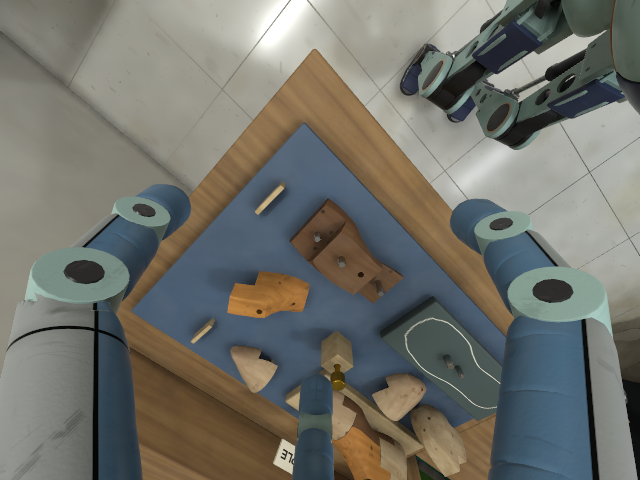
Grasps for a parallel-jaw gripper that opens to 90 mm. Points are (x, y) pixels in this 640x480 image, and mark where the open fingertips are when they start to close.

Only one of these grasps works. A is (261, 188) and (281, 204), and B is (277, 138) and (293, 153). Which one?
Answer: A

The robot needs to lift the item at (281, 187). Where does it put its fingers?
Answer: [[260, 187], [281, 206]]

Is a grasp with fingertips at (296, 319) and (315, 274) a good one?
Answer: No

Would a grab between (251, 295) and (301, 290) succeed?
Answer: No

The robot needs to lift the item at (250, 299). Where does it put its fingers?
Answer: [[262, 258], [276, 318]]

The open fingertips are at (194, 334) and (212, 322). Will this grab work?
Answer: No

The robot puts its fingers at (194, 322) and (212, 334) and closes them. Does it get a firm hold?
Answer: Yes

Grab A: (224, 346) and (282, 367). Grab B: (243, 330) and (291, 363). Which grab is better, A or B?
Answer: A

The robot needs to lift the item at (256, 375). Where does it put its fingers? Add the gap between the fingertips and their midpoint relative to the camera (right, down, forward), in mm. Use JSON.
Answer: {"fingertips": [[235, 373], [266, 346]], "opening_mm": 69, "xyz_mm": [-94, 162, 393]}

